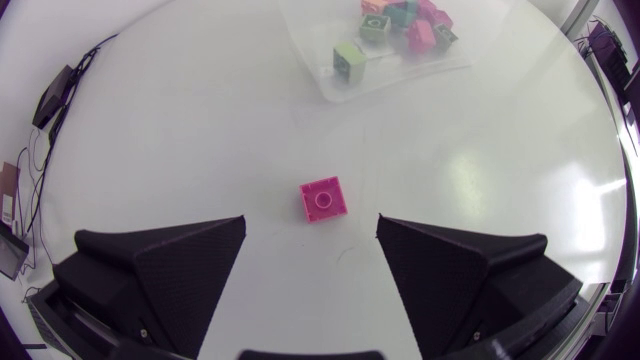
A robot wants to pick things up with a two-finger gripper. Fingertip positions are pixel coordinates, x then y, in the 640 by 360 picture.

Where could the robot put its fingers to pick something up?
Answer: [[333, 89], [376, 66]]

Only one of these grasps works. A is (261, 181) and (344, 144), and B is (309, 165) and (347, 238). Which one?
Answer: B

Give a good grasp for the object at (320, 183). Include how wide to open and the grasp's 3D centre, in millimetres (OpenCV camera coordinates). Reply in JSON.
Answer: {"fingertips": [[293, 210], [354, 193]], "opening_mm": 54, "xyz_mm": [11, 34, 191]}

